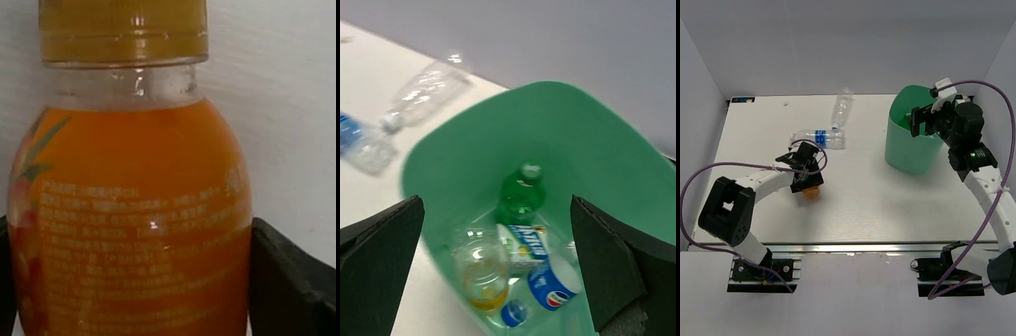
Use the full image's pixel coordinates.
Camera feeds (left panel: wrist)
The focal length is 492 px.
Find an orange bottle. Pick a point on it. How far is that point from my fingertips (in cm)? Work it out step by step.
Where the fingertips would meet: pixel (133, 227), depth ~ 14.9 cm
Orange bottle: pixel (129, 281), depth ~ 10.3 cm
Ahead = object depth - fingertip depth = 10.3 - 14.9 = -4.6 cm
Right of the fingertips ~ 0.1 cm
Down from the fingertips ~ 0.6 cm
Total distance = sqrt(ahead**2 + right**2 + down**2) = sqrt((-4.6)**2 + 0.1**2 + 0.6**2) = 4.6 cm
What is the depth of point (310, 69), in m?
0.154
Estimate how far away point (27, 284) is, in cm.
11.4
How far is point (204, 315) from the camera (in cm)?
11.1
